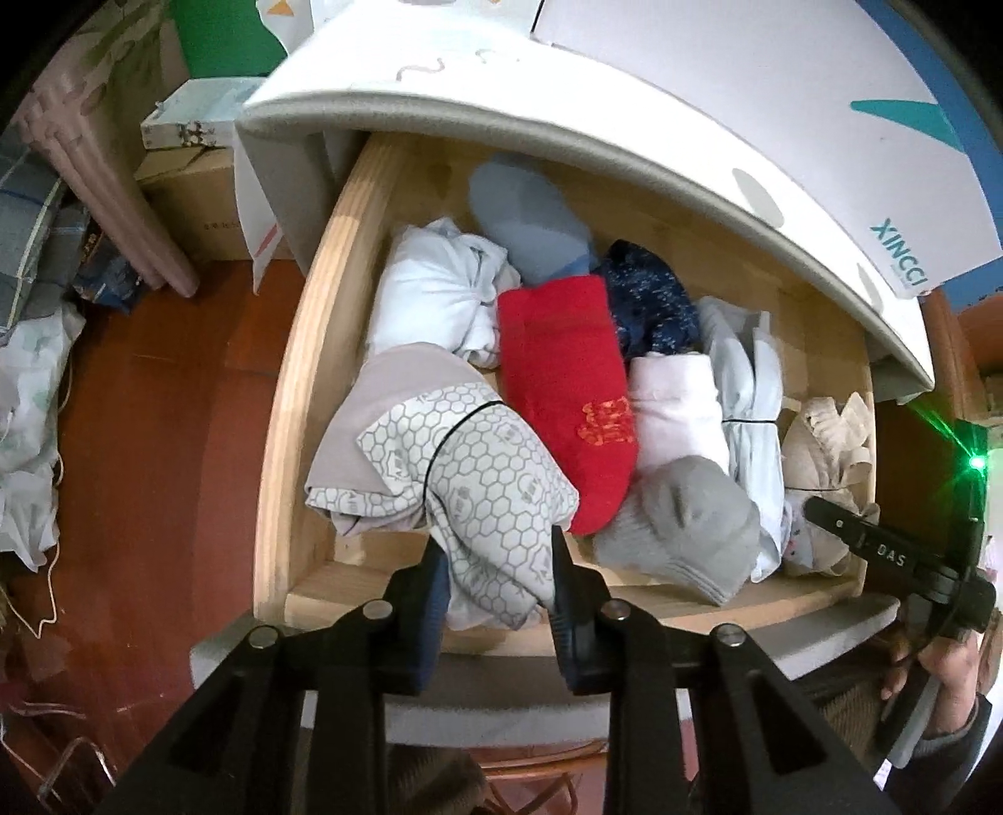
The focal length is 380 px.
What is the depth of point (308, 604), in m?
0.132
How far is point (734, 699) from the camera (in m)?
0.047
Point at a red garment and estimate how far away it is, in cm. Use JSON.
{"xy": [562, 363], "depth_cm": 19.0}
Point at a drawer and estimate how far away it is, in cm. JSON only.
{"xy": [405, 179], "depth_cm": 21.8}
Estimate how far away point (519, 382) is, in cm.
19.6
